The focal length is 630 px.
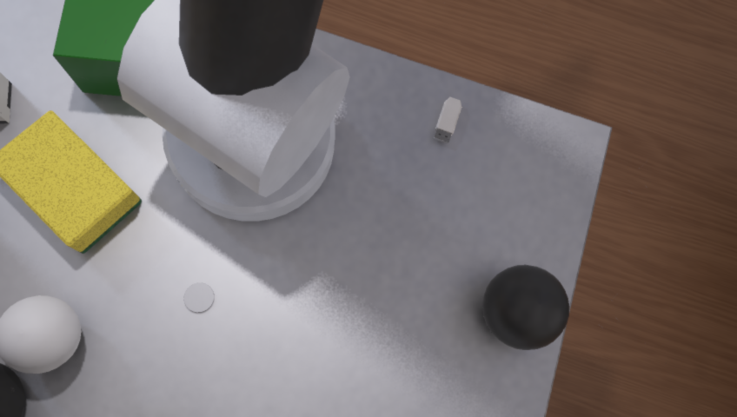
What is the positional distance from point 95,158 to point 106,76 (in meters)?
0.070

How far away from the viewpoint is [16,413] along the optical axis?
0.461 m

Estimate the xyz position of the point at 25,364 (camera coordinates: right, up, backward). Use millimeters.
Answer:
(-242, -110, -442)

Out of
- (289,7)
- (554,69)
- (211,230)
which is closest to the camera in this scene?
(289,7)

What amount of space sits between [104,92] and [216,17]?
25.0 cm

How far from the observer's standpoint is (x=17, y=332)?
1.435 feet

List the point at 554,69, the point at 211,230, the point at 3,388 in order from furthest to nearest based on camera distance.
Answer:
the point at 554,69
the point at 211,230
the point at 3,388

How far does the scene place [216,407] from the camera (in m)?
0.489

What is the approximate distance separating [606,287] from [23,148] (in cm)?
121.3

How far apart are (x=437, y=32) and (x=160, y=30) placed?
1203 mm

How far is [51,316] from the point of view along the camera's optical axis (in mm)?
449

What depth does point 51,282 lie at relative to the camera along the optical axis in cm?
50.3

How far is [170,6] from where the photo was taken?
39.5cm

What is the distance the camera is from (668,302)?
1385 millimetres

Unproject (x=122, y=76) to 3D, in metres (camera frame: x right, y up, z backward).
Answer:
(-0.161, 0.086, -0.408)

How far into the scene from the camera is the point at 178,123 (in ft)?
1.344

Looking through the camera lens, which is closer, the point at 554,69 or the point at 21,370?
the point at 21,370

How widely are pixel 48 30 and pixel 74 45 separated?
0.099 m

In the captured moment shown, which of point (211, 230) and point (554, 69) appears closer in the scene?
point (211, 230)

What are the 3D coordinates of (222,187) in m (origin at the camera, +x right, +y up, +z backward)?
(-0.117, 0.017, -0.499)

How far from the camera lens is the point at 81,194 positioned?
0.489 meters

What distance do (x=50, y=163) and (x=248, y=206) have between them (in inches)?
6.24

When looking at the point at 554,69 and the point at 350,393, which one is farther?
the point at 554,69
